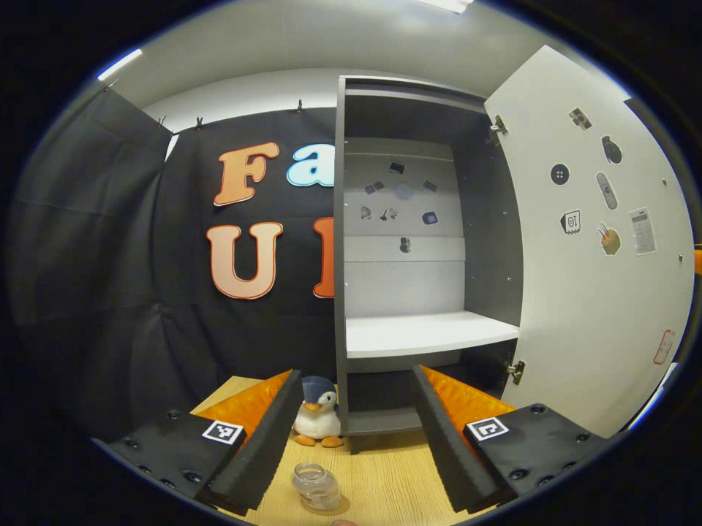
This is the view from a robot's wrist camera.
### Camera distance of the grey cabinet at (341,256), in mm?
320 mm

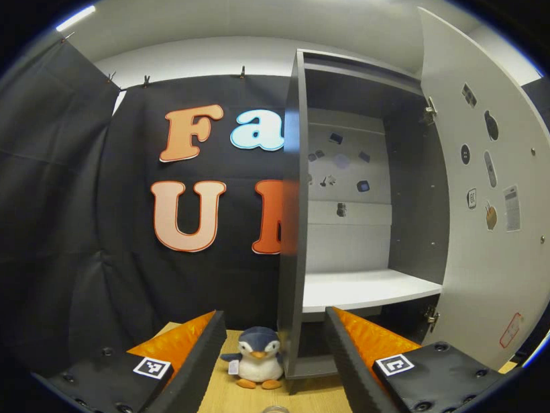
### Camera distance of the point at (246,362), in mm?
368 mm

